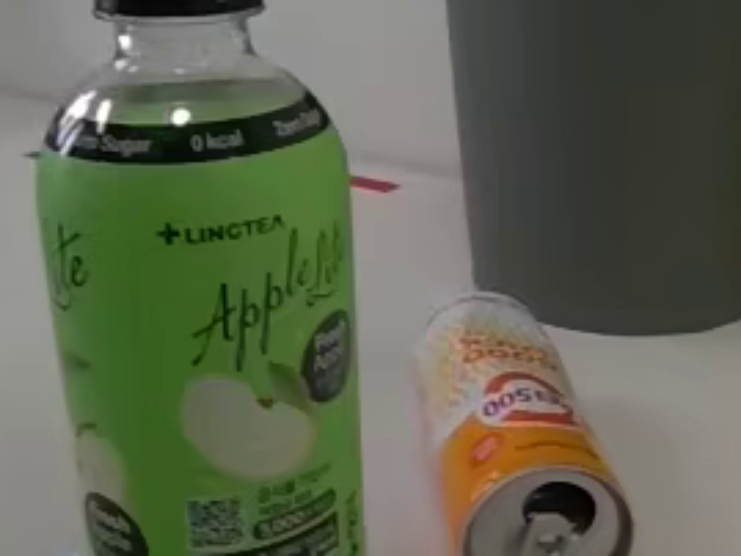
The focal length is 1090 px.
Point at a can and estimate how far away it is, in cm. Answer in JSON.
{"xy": [519, 488], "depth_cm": 30.5}
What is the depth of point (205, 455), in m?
0.214
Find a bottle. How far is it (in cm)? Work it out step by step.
Position in the image: (207, 372)
Opposite edges: (61, 369), (356, 332)
Apparent span = sqrt((356 - 61)^2 + (369 - 332)^2) = 297 px
Actual span ≈ 6.0 cm
Distance from the camera = focal length * actual span / apparent span = 1090 * 6.0 / 297 = 22.0 cm
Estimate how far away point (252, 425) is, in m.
0.215
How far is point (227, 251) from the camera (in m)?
0.200
